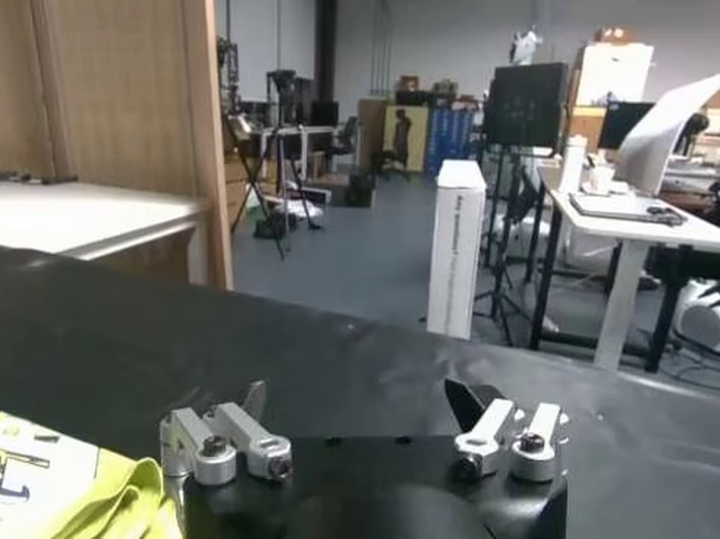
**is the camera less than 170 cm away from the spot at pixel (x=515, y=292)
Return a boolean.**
false

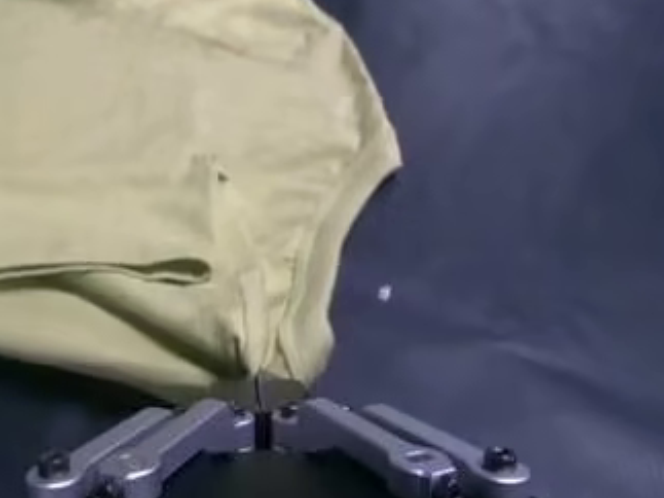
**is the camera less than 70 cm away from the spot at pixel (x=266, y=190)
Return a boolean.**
true

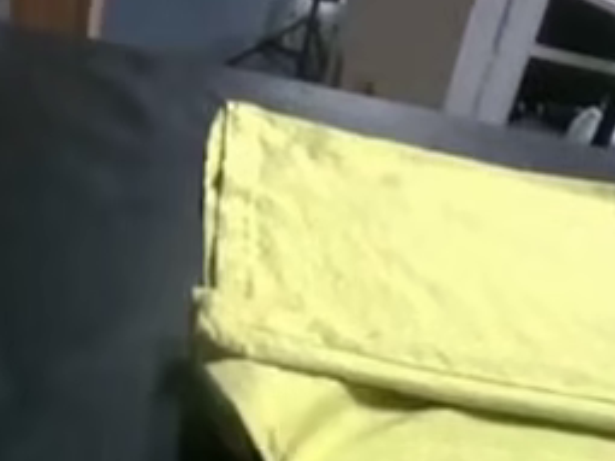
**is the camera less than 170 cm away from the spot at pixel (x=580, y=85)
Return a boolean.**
false

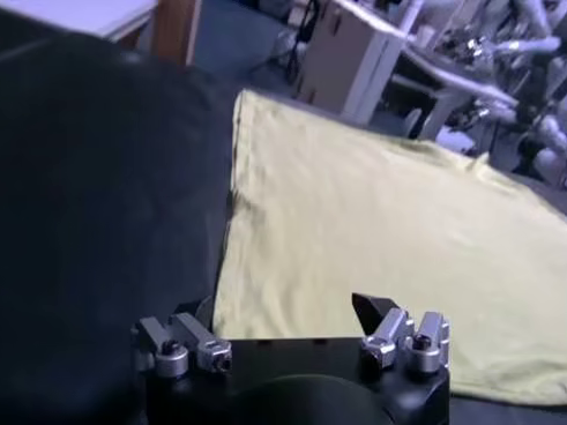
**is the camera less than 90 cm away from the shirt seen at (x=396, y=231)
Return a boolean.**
true

